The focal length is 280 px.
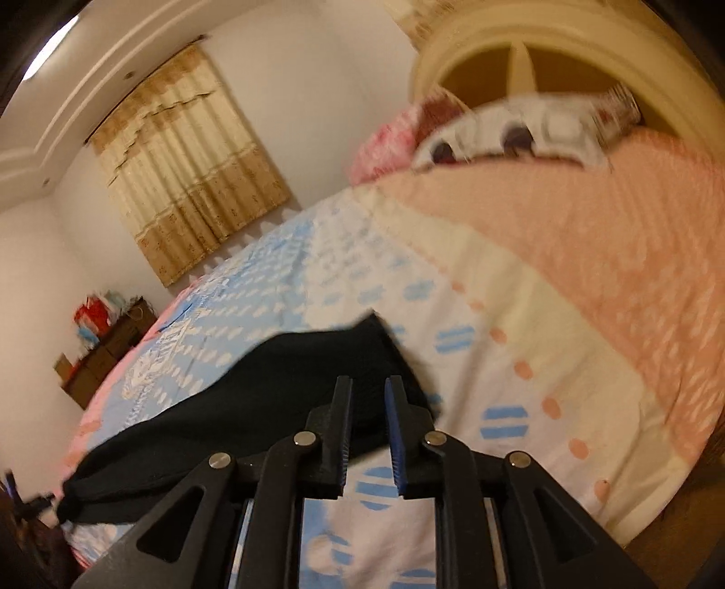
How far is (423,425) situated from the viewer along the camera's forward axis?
8.8cm

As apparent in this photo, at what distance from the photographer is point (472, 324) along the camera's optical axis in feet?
0.66

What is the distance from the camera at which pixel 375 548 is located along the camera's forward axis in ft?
0.39

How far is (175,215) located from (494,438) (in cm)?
265.6

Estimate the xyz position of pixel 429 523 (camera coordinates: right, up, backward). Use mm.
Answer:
(37, -121, -122)

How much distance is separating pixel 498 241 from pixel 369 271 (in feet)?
0.54

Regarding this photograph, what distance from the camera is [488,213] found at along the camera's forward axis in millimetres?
326

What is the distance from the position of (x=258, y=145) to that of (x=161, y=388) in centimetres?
217.1

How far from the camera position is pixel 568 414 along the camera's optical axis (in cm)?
12.7

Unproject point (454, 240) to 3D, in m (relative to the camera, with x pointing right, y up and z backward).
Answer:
(0.105, 0.083, -0.308)

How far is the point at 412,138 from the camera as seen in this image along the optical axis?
0.88 metres

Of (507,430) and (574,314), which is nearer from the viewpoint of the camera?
(507,430)

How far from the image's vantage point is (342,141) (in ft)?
6.60

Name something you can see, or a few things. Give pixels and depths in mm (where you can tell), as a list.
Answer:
- cream headboard (562, 59)
- pillow (525, 130): 382 mm

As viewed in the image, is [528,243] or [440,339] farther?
[528,243]

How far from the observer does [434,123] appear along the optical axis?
90.3 centimetres

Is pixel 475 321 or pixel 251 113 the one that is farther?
pixel 251 113

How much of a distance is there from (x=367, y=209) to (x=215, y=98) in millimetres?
2175
